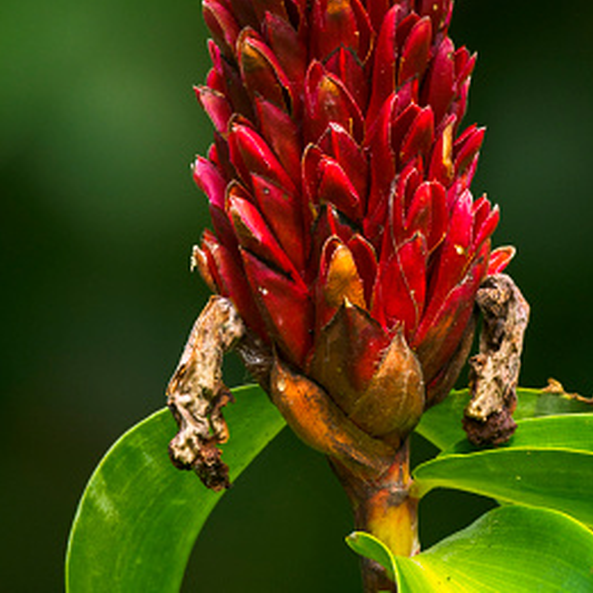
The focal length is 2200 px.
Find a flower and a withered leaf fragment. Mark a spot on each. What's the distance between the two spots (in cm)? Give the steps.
Flower: at (348, 160), depth ≈ 42.2 cm
Withered leaf fragment: at (203, 394), depth ≈ 43.2 cm
Difference in the image plane ≈ 5.4 cm
Depth difference = 43.2 - 42.2 = 1.0 cm
Total distance = sqrt(difference in the image plane^2 + depth difference^2) = sqrt(5.4^2 + 1.0^2) = 5.5 cm
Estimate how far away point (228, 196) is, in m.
0.43
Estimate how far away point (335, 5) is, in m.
0.42
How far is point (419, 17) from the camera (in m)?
0.43
